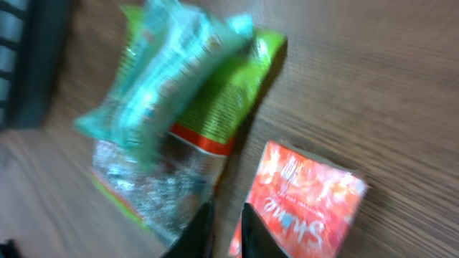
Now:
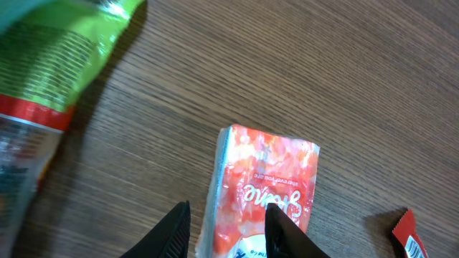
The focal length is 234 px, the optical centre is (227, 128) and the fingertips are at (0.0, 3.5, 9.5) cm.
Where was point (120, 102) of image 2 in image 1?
[265, 132]
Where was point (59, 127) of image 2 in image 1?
[223, 154]
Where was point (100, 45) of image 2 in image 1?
[248, 88]
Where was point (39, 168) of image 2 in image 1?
[213, 180]
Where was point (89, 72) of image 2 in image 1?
[241, 112]
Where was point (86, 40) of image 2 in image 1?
[238, 87]
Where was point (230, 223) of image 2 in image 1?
out of view
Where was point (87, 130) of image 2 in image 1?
[242, 154]
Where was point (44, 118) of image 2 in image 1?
[213, 149]
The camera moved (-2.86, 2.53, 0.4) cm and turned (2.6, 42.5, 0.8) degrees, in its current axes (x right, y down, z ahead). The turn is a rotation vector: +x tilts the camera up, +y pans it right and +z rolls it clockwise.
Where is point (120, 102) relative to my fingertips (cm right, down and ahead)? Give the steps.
Same point in image 1: (265, 132)
Lens distortion: small
Corrected for the turn = (265, 132) rotated by (-2.6, -42.5, -0.8) degrees = (73, 146)
Parallax in x = 73 - 120 = -47 px
Pixels from centre = 73 - 227 = -154 px
Depth = (focal length * move right - pixels from centre * move ahead) / parallax = (234 * (-2.86) - (-154) * 0.4) / (-47) = (-669.24 - (-61.6)) / (-47) = -607.64 / (-47) = 12.9 cm
Right of the camera = (x - centre x) * depth / focal length = (120 - 227) * 12.9 / 234 = -5.9 cm
Down from the camera = (y - centre y) * depth / focal length = (102 - 128) * 12.9 / 234 = -1.4 cm
From the fingertips = (right, down, depth) - fingertips = (-5.9, -1.4, 12.9) - (0.0, 3.5, 9.5) = (-5.9, -4.9, 3.4) cm
Between the fingers? no
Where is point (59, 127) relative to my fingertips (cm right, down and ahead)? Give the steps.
Same point in image 1: (223, 154)
Lens distortion: small
Corrected for the turn = (223, 154) rotated by (-2.6, -42.5, -0.8) degrees = (5, 179)
Parallax in x = 5 - 59 = -54 px
Pixels from centre = 5 - 227 = -222 px
Depth = (focal length * move right - pixels from centre * move ahead) / parallax = (234 * (-2.86) - (-222) * 0.4) / (-54) = (-669.24 - (-88.8)) / (-54) = -580.44 / (-54) = 10.7 cm
Right of the camera = (x - centre x) * depth / focal length = (59 - 227) * 10.7 / 234 = -7.7 cm
Down from the camera = (y - centre y) * depth / focal length = (127 - 128) * 10.7 / 234 = 0.0 cm
From the fingertips = (right, down, depth) - fingertips = (-7.7, 0.0, 10.7) - (0.0, 3.5, 9.5) = (-7.7, -3.5, 1.2) cm
Between the fingers? no
